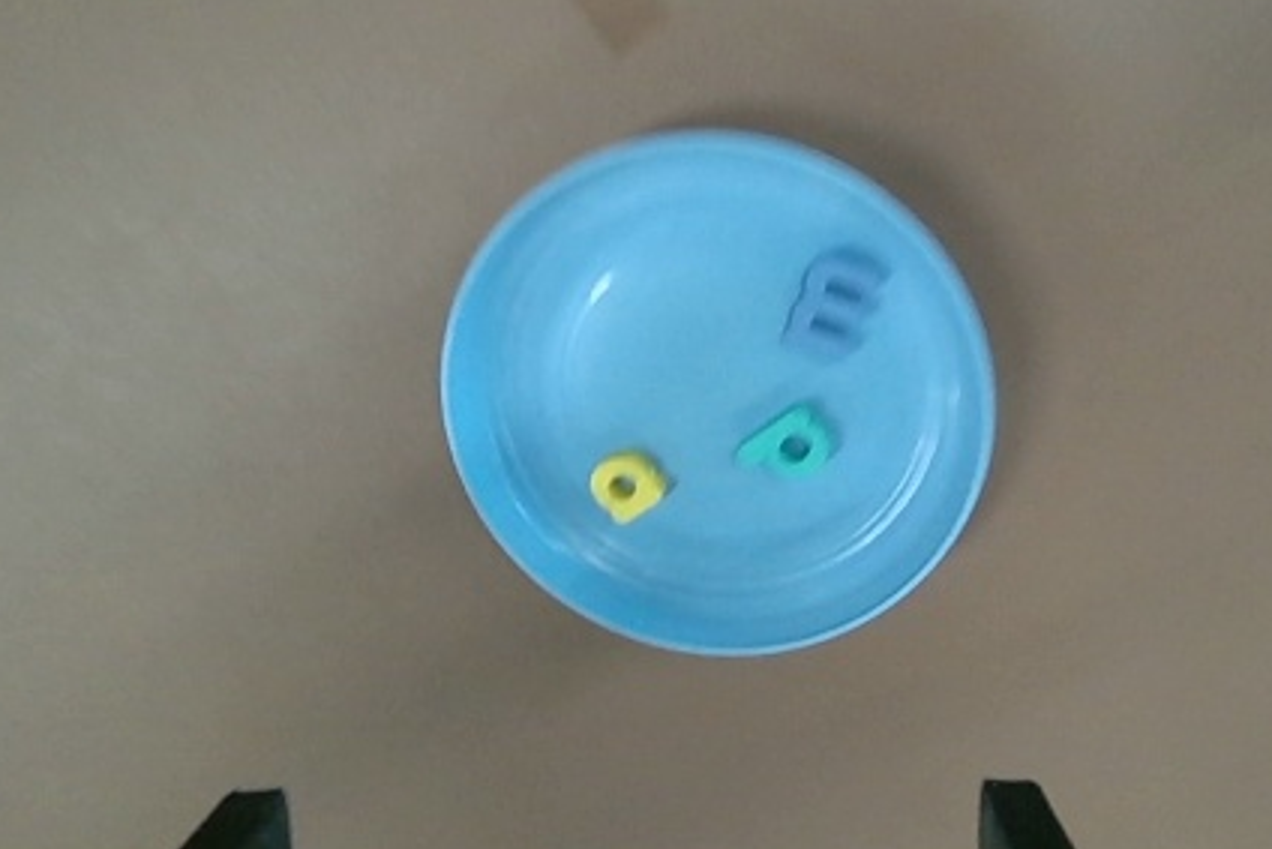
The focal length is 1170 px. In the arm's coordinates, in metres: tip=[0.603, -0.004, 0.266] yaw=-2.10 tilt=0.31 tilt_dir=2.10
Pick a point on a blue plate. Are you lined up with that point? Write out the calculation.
Blue plate: pixel (721, 406)
Spot straight below the gripper: (801, 280)
Gap right in the image: about -0.029 m
Gap up in the image: about -0.051 m
Image right, in the arm's axes = (cos(yaw), sin(yaw)) = (cos(-2.10), sin(-2.10)) = (-0.505, -0.863)
Image up, in the arm's axes = (-sin(yaw), cos(yaw)) = (0.863, -0.505)
Move = gap right * image right + gap up * image up = -0.029 * (-0.505, -0.863) + (-0.051) * (0.863, -0.505) = (-0.029, 0.051) m
Goal = tip + move = (0.603, -0.004) + (-0.029, 0.051) = (0.574, 0.047) m
Distance to move = sqrt((-0.029)^2 + 0.051^2) = 0.059 m
Lined up (within 0.02 m)? 0.059 >= 0.02, so no
